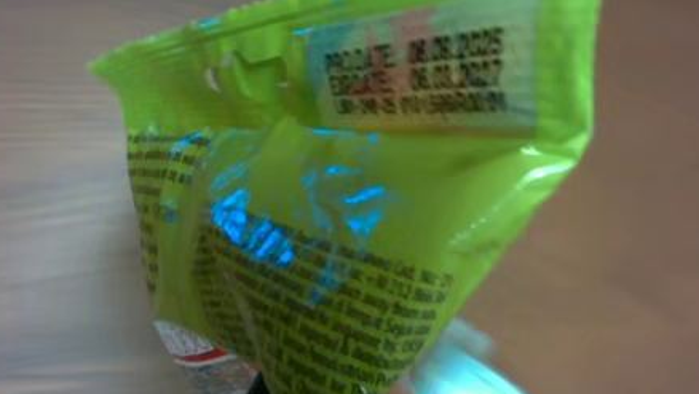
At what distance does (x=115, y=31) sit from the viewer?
292 millimetres

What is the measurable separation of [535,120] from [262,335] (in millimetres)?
41

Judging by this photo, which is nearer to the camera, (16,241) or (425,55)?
(425,55)

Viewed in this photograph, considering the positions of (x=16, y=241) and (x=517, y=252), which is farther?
(x=517, y=252)

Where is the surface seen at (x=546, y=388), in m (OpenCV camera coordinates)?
(0.141, 0.138, 0.382)

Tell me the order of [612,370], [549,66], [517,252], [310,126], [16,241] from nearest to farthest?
1. [549,66]
2. [310,126]
3. [16,241]
4. [517,252]
5. [612,370]

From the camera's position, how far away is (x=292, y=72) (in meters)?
0.07

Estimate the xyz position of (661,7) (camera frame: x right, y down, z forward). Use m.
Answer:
(0.255, -0.156, 0.447)

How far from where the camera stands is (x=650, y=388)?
41.5 cm

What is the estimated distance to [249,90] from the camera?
78 mm

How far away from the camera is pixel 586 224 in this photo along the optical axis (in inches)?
15.89

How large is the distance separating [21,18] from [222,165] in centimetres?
27.0

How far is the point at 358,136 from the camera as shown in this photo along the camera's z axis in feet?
0.23

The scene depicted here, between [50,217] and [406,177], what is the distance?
0.27m

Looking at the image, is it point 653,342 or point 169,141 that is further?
point 653,342

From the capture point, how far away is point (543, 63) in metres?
0.05

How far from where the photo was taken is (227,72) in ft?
0.26

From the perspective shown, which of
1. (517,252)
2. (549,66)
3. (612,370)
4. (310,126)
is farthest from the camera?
(612,370)

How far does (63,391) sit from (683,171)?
48.0cm

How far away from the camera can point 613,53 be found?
0.42 metres

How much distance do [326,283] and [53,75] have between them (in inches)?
11.11

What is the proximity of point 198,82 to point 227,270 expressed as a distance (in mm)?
31

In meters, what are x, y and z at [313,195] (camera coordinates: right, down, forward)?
(-0.005, 0.000, 0.068)
